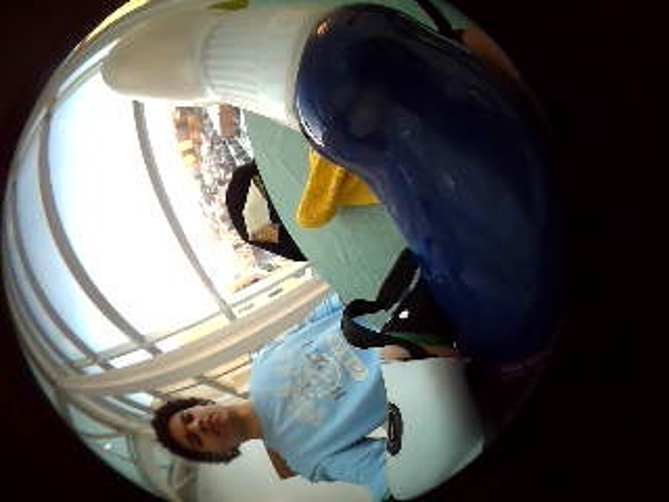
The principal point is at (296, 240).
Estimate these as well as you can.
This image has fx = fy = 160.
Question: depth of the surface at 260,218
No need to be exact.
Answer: 75 cm

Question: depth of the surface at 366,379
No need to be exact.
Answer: 27 cm

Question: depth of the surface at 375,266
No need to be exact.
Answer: 25 cm

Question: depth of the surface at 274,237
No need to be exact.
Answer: 81 cm

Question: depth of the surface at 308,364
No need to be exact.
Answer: 36 cm

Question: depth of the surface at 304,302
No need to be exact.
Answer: 157 cm

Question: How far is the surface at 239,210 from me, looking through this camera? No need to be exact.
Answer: 84 cm

